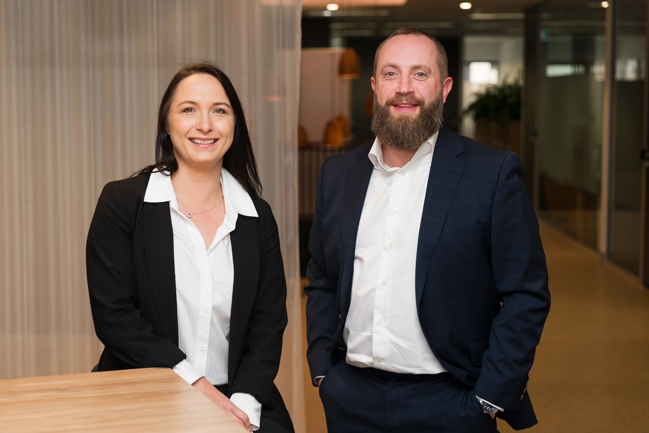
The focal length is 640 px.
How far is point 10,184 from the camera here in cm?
294

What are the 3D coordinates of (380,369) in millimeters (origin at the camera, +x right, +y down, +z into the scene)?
(166, 452, 1887)

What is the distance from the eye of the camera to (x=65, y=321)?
3.02 metres

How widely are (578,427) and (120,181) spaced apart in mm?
2685

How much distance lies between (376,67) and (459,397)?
3.32 feet

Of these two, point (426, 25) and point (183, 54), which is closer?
point (183, 54)

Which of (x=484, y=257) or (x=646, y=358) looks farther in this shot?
(x=646, y=358)

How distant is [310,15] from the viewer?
9922 mm

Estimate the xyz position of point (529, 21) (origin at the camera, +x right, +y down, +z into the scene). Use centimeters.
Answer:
(333, -317, 1036)

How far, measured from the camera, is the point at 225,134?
1919mm

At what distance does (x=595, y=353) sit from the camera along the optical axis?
4.45 m

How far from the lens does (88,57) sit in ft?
9.37

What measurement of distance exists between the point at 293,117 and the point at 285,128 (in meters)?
0.06

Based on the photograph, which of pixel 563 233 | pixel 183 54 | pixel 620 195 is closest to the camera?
pixel 183 54

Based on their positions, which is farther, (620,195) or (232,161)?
(620,195)

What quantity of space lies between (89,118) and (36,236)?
2.00ft

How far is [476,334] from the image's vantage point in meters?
1.85

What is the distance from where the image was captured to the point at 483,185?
5.94 feet

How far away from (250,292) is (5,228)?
1.63m

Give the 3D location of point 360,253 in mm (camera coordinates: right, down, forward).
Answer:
(107, 110, 1910)

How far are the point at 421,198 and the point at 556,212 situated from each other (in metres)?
7.88

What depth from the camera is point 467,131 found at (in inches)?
615

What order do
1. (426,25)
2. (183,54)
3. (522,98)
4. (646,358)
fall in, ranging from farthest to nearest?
(426,25)
(522,98)
(646,358)
(183,54)
